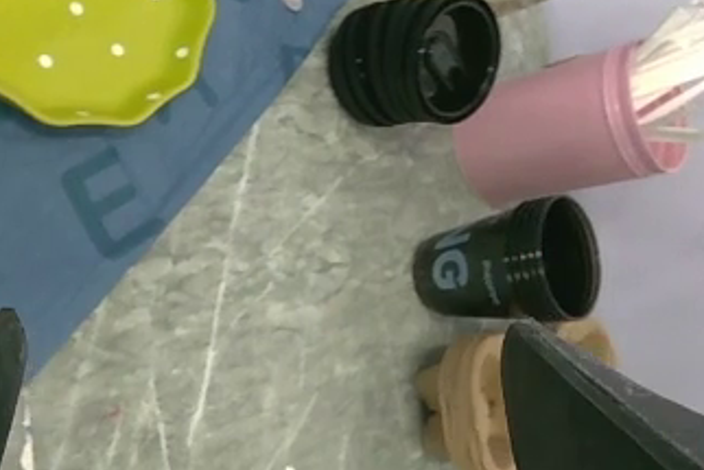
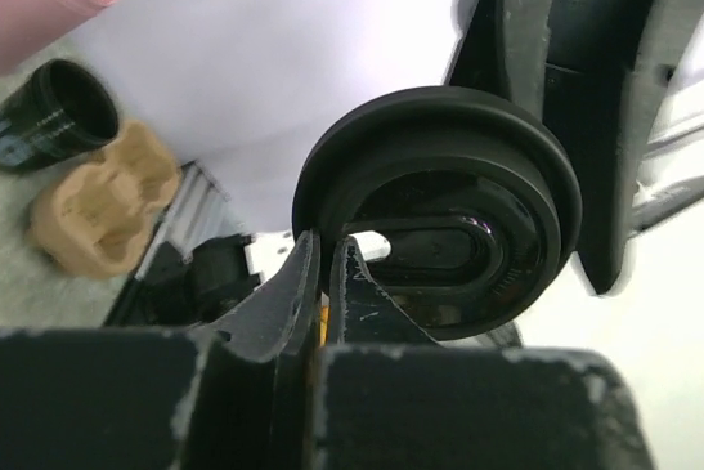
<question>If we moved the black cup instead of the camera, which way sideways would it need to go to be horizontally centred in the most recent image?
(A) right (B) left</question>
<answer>(A) right</answer>
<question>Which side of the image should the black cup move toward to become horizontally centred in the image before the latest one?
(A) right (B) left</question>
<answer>(B) left</answer>
